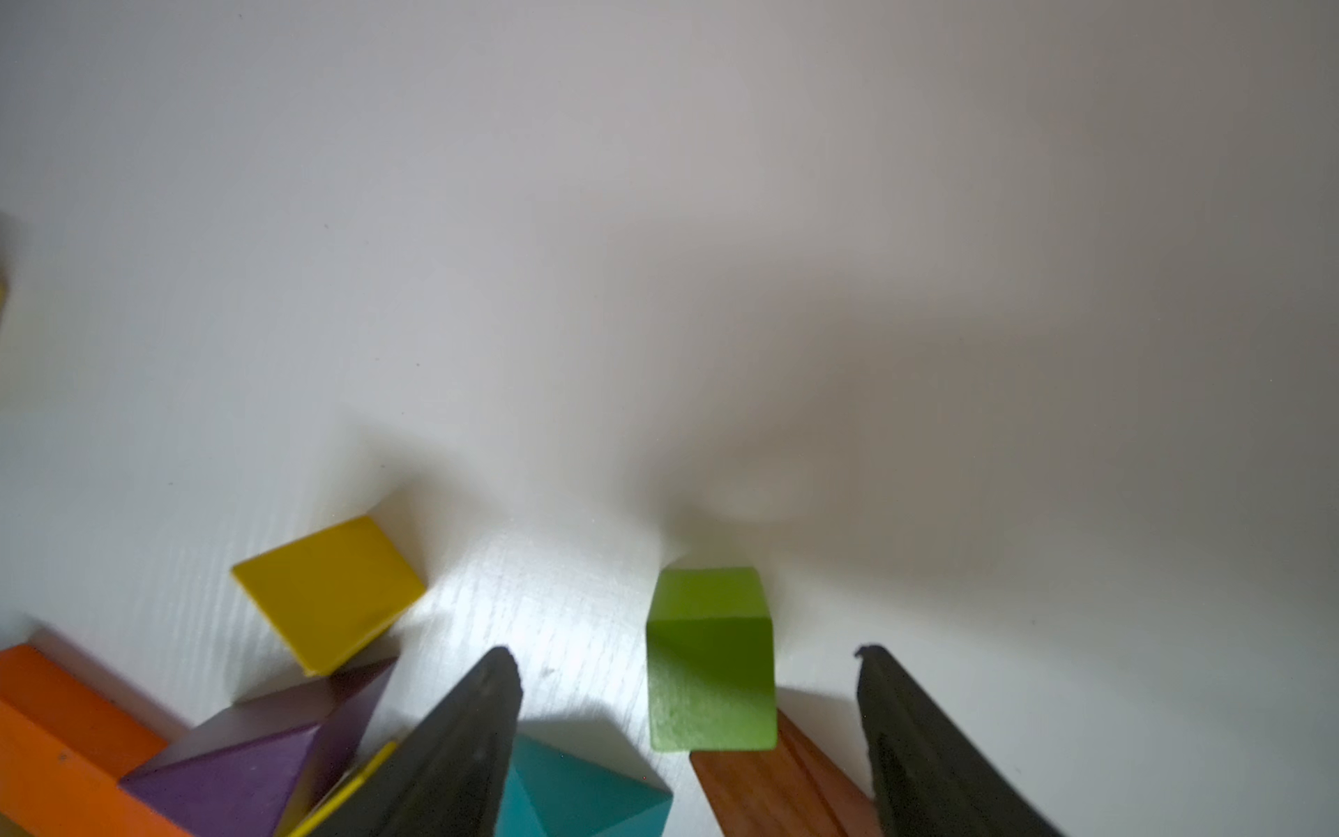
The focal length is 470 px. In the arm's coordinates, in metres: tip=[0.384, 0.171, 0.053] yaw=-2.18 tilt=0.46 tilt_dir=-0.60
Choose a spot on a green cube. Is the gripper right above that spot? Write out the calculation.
Green cube: at (708, 623)
Spot straight below the gripper: (681, 638)
Offset right in the image ≈ 0.006 m
Offset up in the image ≈ 0.003 m
Image right, in the arm's axes = (cos(yaw), sin(yaw)) = (cos(-2.18), sin(-2.18)) = (-0.572, -0.820)
Image up, in the arm's axes = (-sin(yaw), cos(yaw)) = (0.820, -0.572)
Move = offset right × image right + offset up × image up = 0.006 × (-0.572, -0.820) + 0.003 × (0.820, -0.572) = (-0.001, -0.007) m
Goal = tip + move = (0.384, 0.171) + (-0.001, -0.007) = (0.383, 0.164) m
Distance to move = √((-0.001)² + (-0.007)²) = 0.007 m
Lined up (within 0.02 m)? 0.007 < 0.02, so yes
